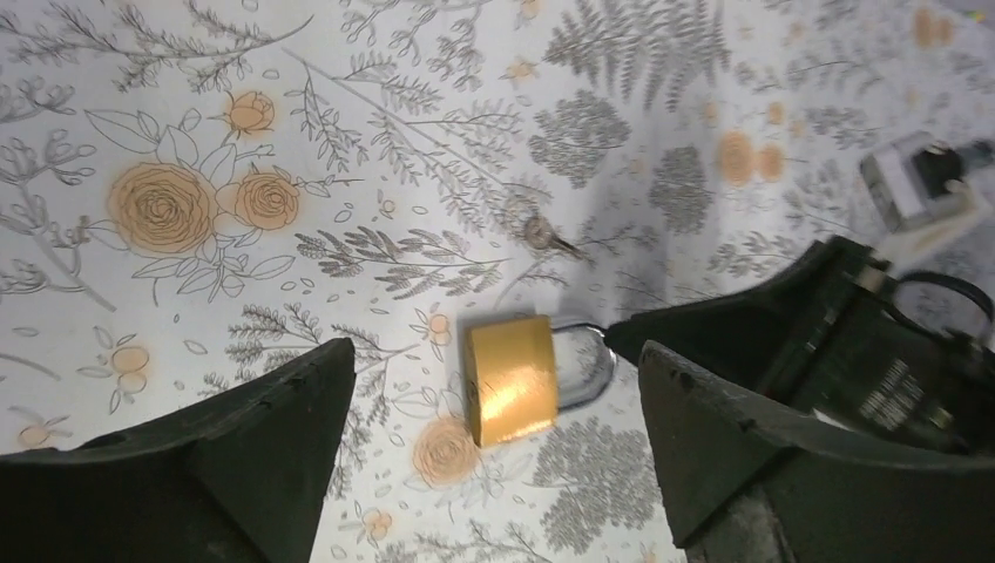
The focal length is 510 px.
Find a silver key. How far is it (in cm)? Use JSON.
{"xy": [540, 237], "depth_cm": 29.9}
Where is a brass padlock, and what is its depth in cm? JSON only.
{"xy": [516, 399], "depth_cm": 27.8}
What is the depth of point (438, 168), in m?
0.268
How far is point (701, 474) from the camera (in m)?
0.099
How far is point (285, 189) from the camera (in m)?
0.235
